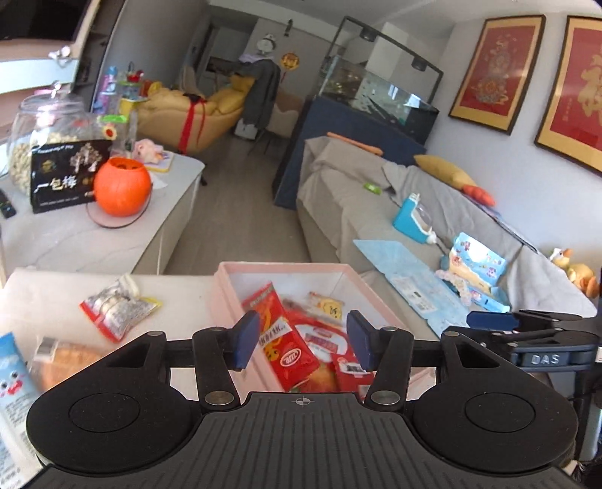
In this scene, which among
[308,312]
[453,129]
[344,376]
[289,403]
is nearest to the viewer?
[289,403]

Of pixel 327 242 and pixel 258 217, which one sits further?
pixel 258 217

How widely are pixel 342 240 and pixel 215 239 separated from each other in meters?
0.70

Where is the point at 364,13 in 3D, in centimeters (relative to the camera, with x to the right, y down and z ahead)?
(91.9, -342.8, 297.1)

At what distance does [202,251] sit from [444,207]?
4.337 ft

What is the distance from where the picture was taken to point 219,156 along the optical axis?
2.75 meters

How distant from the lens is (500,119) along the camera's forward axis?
1316 mm

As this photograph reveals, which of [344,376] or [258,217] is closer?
[344,376]

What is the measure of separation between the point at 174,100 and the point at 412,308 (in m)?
1.72

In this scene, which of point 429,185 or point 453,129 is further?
point 453,129

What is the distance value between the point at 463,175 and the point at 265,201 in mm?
1431

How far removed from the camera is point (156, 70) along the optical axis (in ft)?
10.84

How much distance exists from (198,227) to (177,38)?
4119mm

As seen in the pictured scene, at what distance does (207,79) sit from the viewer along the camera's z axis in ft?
15.79

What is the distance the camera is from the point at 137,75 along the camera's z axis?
264.7 centimetres

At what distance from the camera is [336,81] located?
71.43 inches

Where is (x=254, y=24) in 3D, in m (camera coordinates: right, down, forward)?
(-0.916, -4.401, 4.182)

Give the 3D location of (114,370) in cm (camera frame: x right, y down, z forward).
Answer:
(-5.3, 3.5, 6.2)

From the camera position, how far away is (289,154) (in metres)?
2.08

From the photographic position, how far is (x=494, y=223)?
3.621 ft

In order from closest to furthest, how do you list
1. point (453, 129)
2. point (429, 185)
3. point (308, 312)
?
point (308, 312)
point (429, 185)
point (453, 129)

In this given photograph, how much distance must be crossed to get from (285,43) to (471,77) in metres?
4.14

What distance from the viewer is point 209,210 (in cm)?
167.5
